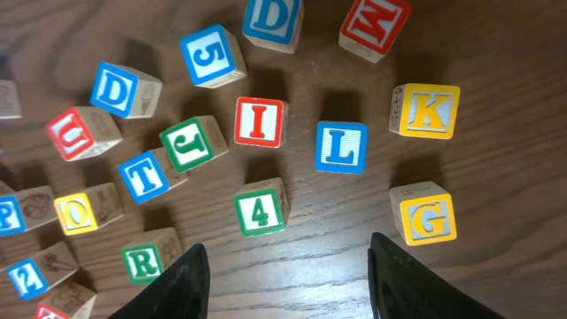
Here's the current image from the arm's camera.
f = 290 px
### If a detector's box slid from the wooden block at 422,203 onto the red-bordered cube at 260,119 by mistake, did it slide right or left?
left

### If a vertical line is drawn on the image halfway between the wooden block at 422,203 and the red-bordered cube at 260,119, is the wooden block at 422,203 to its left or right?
right

